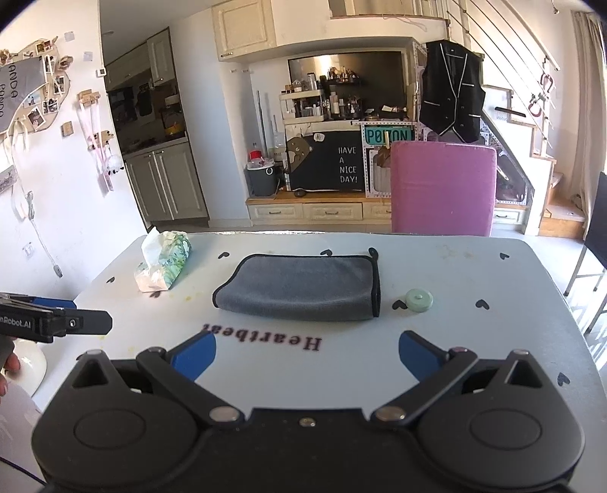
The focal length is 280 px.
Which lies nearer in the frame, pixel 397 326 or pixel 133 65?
pixel 397 326

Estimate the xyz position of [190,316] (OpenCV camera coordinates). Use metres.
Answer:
(-0.236, 0.106, 0.518)

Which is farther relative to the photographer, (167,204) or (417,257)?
(167,204)

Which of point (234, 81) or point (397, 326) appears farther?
point (234, 81)

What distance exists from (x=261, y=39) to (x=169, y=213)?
195.6 centimetres

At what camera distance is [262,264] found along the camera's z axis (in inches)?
24.45

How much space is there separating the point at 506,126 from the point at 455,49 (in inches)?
26.27

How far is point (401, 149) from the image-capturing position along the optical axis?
1.66 metres

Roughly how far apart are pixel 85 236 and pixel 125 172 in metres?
0.41

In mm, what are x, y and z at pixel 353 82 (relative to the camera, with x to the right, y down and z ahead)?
(326, -1351, 1789)

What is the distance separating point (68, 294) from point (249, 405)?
1.10m

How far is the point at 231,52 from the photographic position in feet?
5.35

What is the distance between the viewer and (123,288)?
624 mm

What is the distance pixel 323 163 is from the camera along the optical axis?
84.46 inches

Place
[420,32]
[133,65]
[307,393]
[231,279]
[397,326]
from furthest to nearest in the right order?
1. [133,65]
2. [420,32]
3. [231,279]
4. [397,326]
5. [307,393]

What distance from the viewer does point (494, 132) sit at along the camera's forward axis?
1.57 metres

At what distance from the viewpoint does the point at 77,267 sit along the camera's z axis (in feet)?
3.08

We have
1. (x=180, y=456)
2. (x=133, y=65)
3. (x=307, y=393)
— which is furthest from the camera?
(x=133, y=65)

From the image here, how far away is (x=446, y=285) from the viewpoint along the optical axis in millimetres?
504

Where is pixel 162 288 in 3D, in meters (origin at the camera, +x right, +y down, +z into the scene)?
(-0.340, 0.059, 0.589)

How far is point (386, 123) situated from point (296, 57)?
1.01 metres

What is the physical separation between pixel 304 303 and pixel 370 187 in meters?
1.81

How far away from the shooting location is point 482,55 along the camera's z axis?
126.1cm
